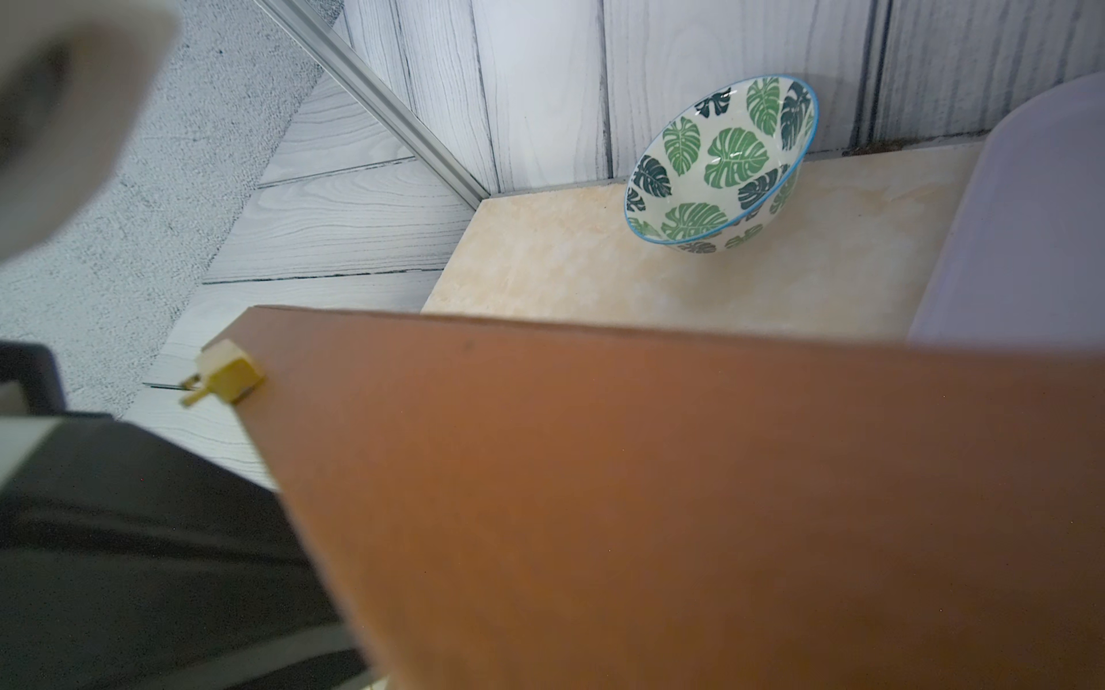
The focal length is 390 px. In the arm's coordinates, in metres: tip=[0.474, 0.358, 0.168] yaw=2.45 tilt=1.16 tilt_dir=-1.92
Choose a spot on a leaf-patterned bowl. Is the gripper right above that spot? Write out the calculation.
Leaf-patterned bowl: pixel (721, 161)
Where the gripper would land: (734, 619)
Gap right in the picture ≈ 0.069 m (as if seen from straight overhead; perspective puts the point's pixel left of the landing spot)
Gap up in the picture ≈ 0.270 m
Picture right, in the arm's axes = (cos(yaw), sin(yaw)) = (cos(2.45), sin(2.45)) = (-0.770, 0.638)
Picture up, in the arm's axes = (-sin(yaw), cos(yaw)) = (-0.638, -0.770)
Move = gap right × picture right + gap up × picture up = 0.069 × (-0.770, 0.638) + 0.270 × (-0.638, -0.770) = (-0.225, -0.164) m
Target = tip + move = (0.474, 0.358) + (-0.225, -0.164) = (0.249, 0.194) m
Length of the move = √((-0.225)² + (-0.164)²) = 0.278 m
Lined up (within 0.02 m)? 0.278 ≥ 0.02, so no
